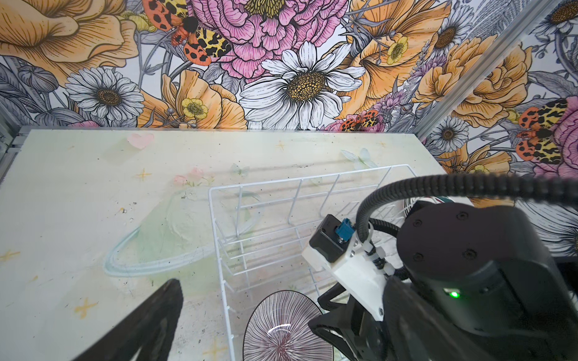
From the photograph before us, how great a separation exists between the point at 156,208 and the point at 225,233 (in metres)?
0.135

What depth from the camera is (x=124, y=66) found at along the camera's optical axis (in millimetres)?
392

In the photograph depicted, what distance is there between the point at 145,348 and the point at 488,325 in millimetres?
179

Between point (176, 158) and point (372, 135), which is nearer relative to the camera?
point (176, 158)

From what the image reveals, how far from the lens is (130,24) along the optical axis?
1.135ft

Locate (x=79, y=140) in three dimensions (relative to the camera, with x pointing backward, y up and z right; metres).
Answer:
(-0.413, 0.077, -0.429)

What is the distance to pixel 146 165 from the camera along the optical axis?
0.425 metres

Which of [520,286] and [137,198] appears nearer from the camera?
[520,286]

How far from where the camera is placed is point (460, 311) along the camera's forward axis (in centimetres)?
12.7

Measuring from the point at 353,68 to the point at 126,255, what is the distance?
62.0 centimetres

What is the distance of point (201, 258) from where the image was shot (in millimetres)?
358

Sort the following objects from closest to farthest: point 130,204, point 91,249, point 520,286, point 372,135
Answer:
point 520,286
point 91,249
point 130,204
point 372,135

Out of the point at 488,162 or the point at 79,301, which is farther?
the point at 488,162

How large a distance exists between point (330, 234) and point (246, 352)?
185 millimetres

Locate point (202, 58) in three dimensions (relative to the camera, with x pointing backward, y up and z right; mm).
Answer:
(-420, 239, -181)

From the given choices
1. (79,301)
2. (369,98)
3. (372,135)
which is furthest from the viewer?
(372,135)

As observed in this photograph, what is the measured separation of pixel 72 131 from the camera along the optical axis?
41.9cm

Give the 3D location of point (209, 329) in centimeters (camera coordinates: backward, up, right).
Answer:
(-30.8, -20.3, -11.7)

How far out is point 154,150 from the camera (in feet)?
1.479

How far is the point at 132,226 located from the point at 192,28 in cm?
35.4

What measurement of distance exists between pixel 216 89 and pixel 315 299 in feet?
1.529

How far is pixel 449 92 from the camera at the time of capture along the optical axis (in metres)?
0.731

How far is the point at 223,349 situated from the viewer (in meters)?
0.300
